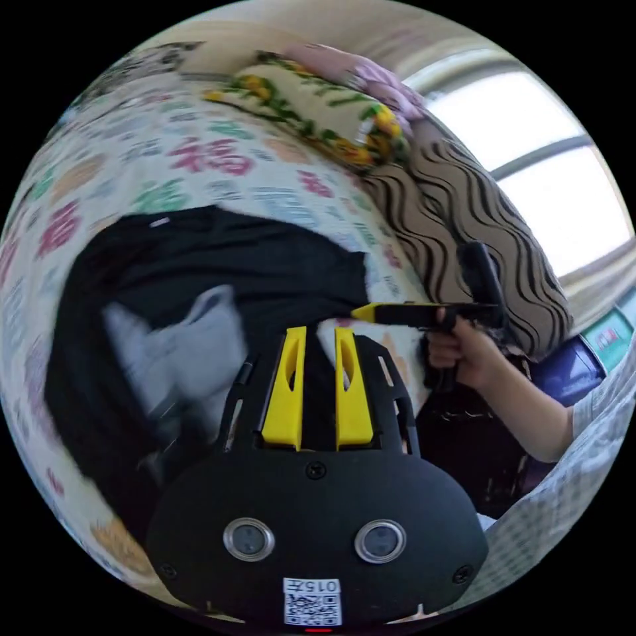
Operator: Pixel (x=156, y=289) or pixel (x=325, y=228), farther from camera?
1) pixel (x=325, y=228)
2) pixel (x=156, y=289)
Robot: 1
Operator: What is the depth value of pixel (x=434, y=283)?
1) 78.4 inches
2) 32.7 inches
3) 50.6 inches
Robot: 2
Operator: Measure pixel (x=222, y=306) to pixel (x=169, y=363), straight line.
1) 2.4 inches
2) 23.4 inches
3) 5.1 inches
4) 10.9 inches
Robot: 3
